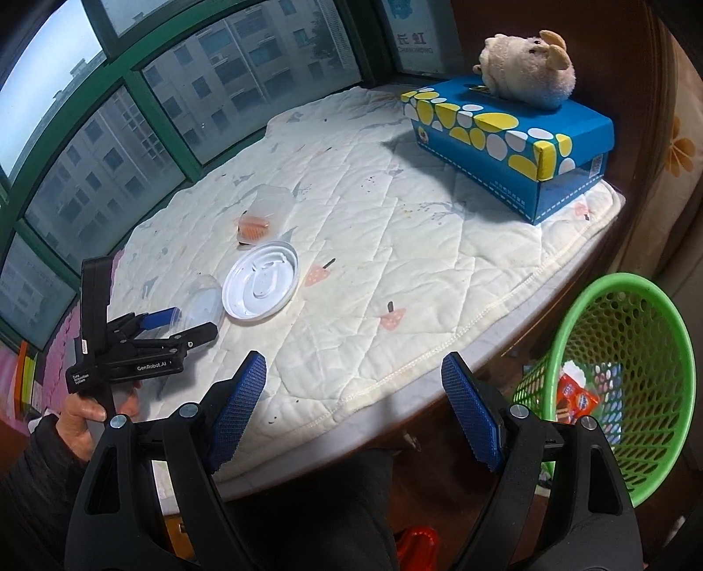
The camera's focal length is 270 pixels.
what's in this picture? A quilted pad covers a ledge by green-framed windows, with a round white lid, clear plastic items, a patterned box with a plush toy on it, a basket to the right, and a hand holding a black gripper on the left.
Ranking the blue tissue box seen at (514, 141) and the lid seen at (262, 281) by distance from the camera, which comes out farther? Answer in a sentence. I'd go with the lid.
Quick sanity check: pixel (229, 277) more than 60 cm out from the camera? Reply YES or NO. NO
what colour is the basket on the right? bright green
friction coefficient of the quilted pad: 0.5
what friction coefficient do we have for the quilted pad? The quilted pad's friction coefficient is 0.5.
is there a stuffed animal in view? Yes, there's a small plush animal sitting on top of a box.
